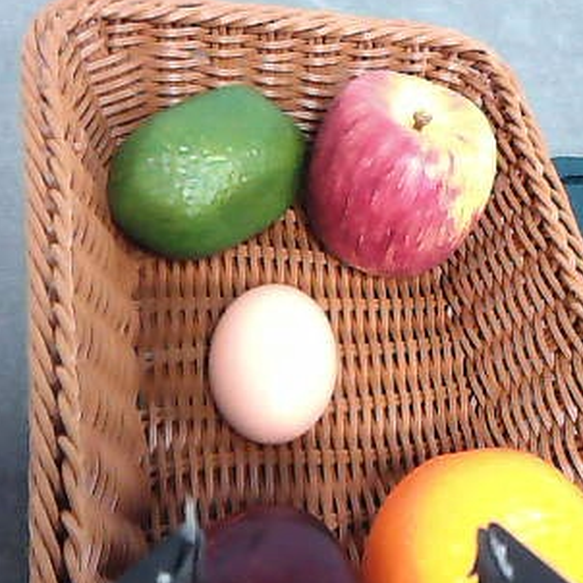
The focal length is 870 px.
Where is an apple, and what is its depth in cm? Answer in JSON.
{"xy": [400, 170], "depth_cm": 30.9}
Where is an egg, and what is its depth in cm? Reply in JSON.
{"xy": [271, 365], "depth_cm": 28.7}
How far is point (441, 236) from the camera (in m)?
0.328
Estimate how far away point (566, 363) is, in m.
0.318
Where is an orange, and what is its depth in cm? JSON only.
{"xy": [433, 555], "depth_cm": 24.7}
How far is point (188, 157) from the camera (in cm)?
30.1
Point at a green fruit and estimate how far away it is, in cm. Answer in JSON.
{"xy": [205, 170], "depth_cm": 30.2}
